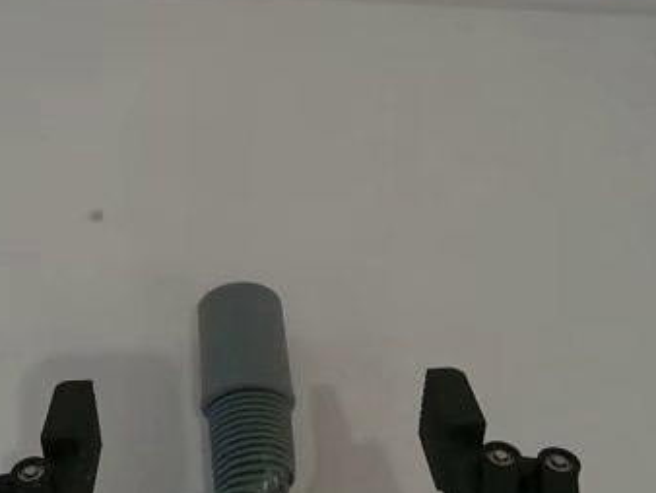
(1) If you measured straight from the surface at column 418, row 68 to the surface at column 647, row 453 with a ruler, what would you get?
Solution: Roughly 0.228 metres.
(2) Is the camera closer to the surface at column 647, row 453 than to the surface at column 594, row 10?
Solution: Yep.
(3) What distance separates the surface at column 418, row 68 from the camera?
Solution: Maybe 0.415 metres.
(4) Please estimate how far the surface at column 146, row 480 lies from the surface at column 581, row 426.
Solution: Around 0.152 metres, point to point.
